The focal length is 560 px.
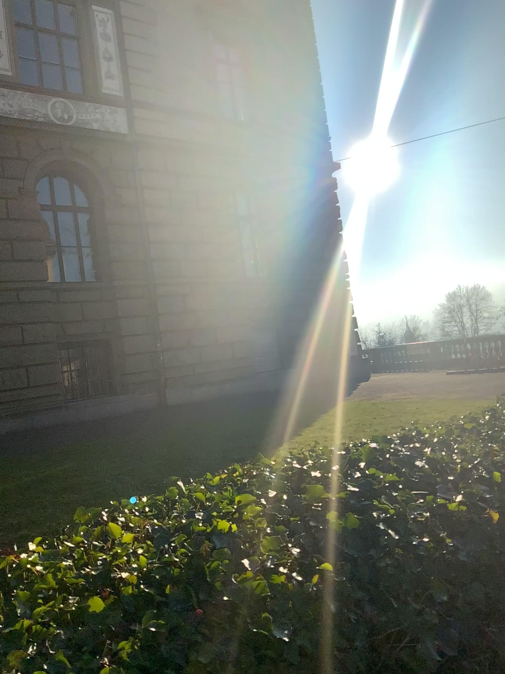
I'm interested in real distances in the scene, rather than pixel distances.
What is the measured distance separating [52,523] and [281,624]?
319 centimetres

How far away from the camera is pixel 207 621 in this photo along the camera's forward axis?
1062mm

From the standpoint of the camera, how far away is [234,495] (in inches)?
66.0

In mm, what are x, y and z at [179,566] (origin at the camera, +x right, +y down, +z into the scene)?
(-157, 513, 1211)

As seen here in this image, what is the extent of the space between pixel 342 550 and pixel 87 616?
62cm

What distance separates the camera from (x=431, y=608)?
48.2 inches

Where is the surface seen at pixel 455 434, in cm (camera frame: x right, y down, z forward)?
(78, 40, 214)

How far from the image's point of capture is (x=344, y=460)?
1938mm

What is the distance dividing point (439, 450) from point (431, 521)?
556mm

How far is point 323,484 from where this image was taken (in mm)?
1703

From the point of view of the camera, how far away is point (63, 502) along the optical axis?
4328mm

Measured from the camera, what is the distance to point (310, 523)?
1.47 metres

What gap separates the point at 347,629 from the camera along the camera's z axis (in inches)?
46.1

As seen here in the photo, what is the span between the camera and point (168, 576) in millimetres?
1169

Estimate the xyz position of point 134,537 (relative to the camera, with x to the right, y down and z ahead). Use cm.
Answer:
(-29, 52, 139)
